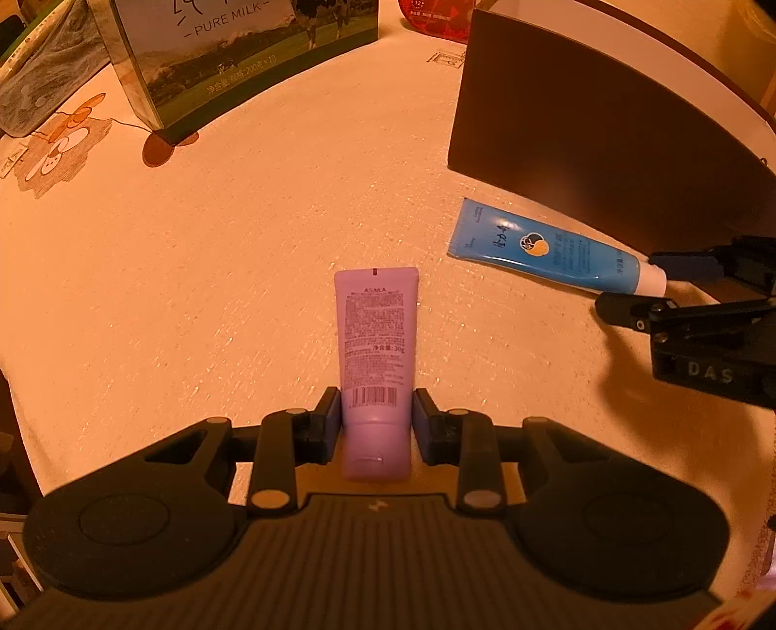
[request] If a push sent the blue tube seen at column 497, row 237 sliding toward the lilac plastic tube seen at column 376, row 300, which direction would it head from the camera's viewpoint, left or right?
[reply] left
[request] Suppose the camera were aimed squarely at the lilac plastic tube seen at column 376, row 300. Which way, right or left, should it pan to center the blue tube seen at column 497, row 237?
[reply] right
[request] Relative to the lilac plastic tube seen at column 376, row 300, does the red package seen at column 440, row 18 belong to the foreground or the background of the shot?
[reply] the background
[request] With 12 o'clock as straight ahead, which is closer to the direction of the milk carton case seen at column 187, row 60 for a viewer at the camera looking where it looks: 3 o'clock or 9 o'clock?
[reply] 9 o'clock
[request] Turn this picture through a full turn: is the milk carton case seen at column 187, row 60 then on the right or left of it?
[reply] left
[request] If the gripper always grabs whichever remaining object is closest to the camera, would it grab the red package seen at column 440, row 18 earlier than the blue tube seen at column 497, row 237?
[reply] no
